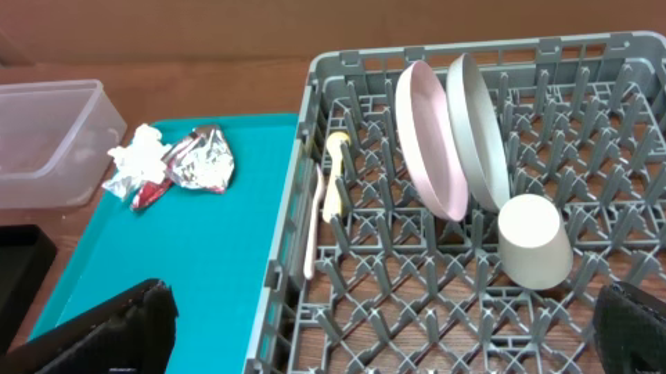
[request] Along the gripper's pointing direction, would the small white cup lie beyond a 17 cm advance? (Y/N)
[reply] Y
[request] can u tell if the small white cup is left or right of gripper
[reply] Going by the photo, right.
